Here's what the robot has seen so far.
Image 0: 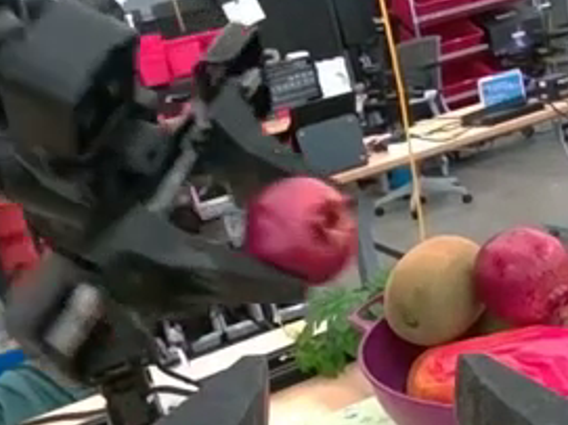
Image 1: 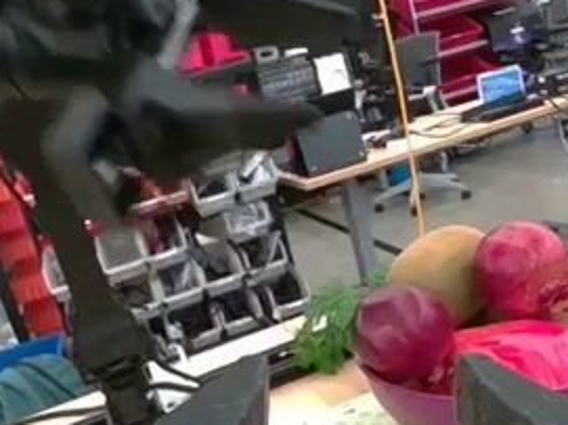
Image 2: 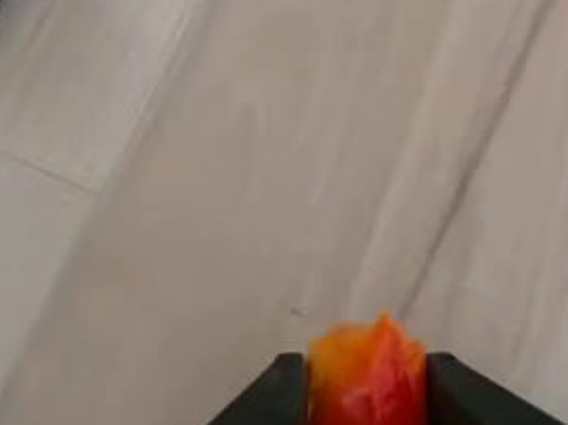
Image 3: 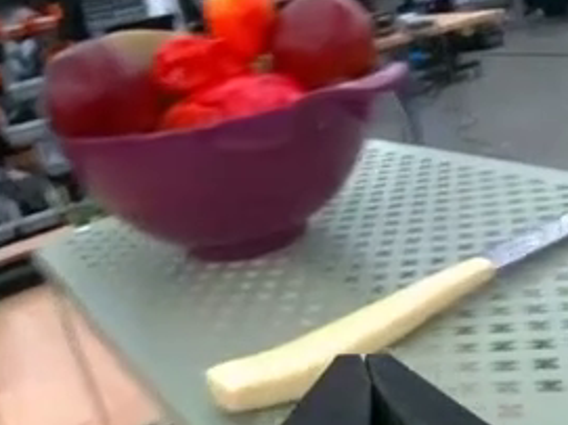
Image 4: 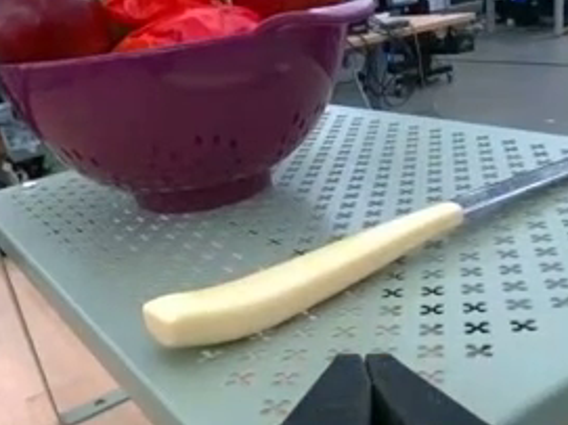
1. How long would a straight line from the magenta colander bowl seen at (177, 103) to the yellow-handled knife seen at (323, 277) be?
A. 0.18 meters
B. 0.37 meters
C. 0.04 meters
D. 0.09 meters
D
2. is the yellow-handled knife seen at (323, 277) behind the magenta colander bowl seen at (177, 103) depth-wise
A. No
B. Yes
A
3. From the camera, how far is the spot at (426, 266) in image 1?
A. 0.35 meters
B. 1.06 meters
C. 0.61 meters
A
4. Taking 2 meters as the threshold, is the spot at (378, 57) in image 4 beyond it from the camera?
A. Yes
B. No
A
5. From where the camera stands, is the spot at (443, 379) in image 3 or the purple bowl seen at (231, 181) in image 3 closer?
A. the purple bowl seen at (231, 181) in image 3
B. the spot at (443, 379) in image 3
B
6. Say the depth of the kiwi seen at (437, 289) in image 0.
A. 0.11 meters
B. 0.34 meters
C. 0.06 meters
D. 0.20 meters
B
